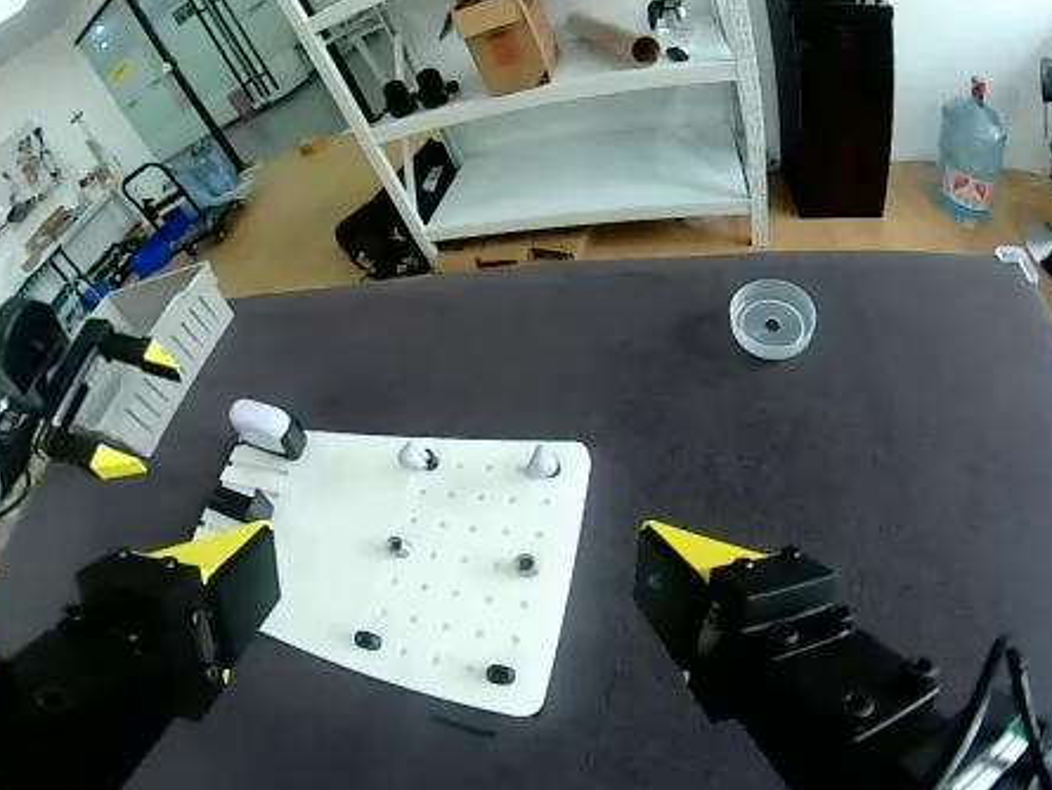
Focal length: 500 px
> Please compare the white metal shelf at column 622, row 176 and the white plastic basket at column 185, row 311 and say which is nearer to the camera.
The white plastic basket.
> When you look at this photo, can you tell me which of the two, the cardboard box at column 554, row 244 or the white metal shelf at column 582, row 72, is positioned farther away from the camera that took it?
The cardboard box.
